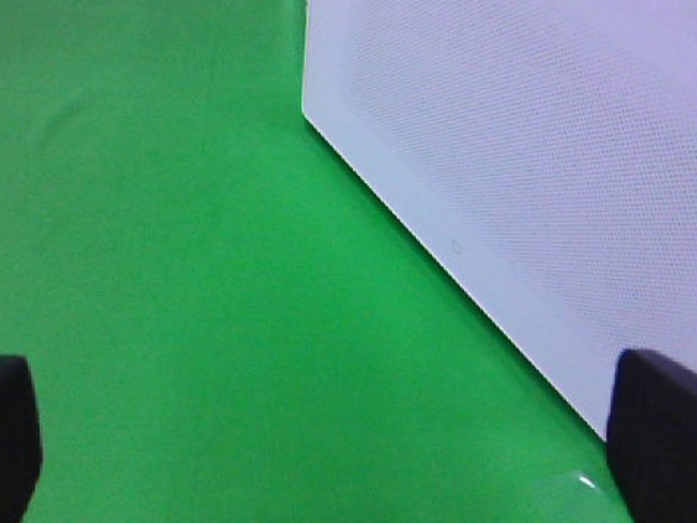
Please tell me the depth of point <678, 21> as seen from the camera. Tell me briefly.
Point <678, 21> sits about 25.5 cm away.
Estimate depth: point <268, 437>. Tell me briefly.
Looks like 39.5 cm.
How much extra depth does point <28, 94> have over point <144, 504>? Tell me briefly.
by 20.1 cm
